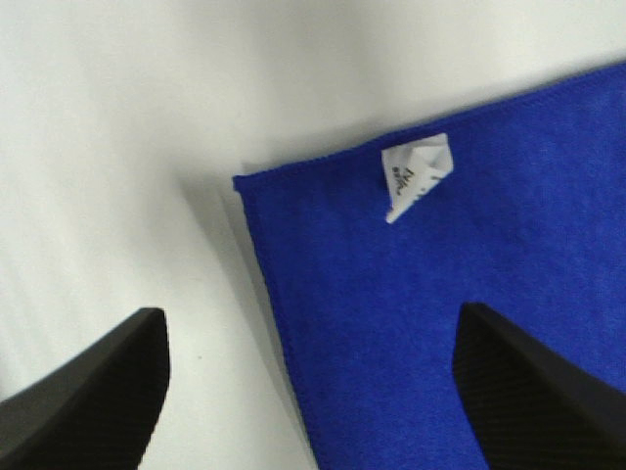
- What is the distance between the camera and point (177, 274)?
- 19 centimeters
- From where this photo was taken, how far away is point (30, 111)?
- 17 centimeters
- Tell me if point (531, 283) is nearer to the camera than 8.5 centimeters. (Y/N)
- N
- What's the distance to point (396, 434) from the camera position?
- 21 centimeters
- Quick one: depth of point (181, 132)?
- 18 centimeters
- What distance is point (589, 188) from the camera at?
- 20 centimeters
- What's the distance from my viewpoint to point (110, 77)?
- 17 centimeters
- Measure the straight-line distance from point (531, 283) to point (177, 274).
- 14 centimeters
